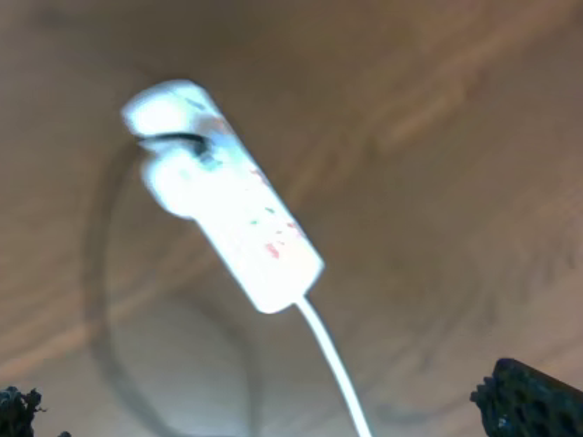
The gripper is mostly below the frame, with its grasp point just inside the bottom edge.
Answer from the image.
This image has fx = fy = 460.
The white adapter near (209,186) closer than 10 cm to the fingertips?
no
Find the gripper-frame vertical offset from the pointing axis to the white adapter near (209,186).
down by 3.0 cm
